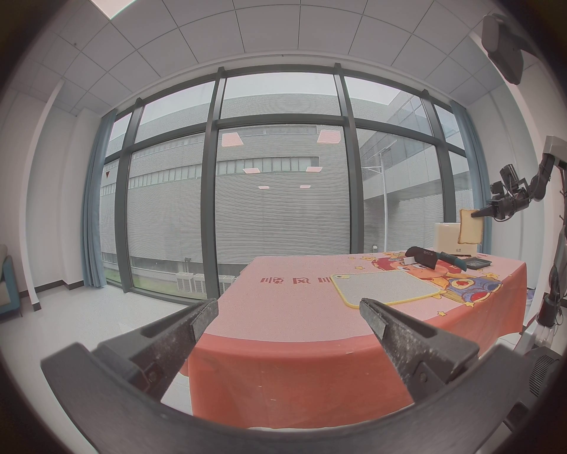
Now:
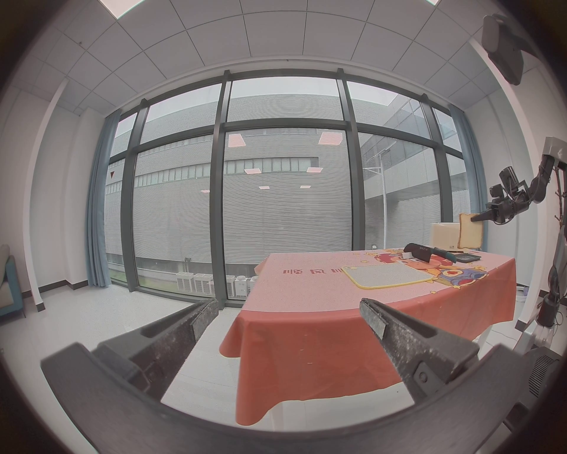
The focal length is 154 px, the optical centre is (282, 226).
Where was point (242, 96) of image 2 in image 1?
[237, 97]
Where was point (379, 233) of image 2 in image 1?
[380, 234]
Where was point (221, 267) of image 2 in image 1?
[213, 268]
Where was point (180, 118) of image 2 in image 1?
[174, 116]
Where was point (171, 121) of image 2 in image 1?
[165, 120]
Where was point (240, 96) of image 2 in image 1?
[236, 97]
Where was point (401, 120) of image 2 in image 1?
[402, 119]
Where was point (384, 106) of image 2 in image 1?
[384, 105]
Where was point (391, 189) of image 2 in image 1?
[392, 189]
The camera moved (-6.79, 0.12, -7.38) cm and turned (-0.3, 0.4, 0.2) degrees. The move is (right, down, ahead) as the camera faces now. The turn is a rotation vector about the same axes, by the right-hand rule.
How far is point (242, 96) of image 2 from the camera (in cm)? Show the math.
Same point in image 1: (237, 97)
Lens distortion: too large to triangulate
Estimated depth: about 156.4 cm
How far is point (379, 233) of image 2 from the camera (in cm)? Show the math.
Same point in image 1: (380, 234)
Lens distortion: too large to triangulate
Estimated depth: about 155.0 cm
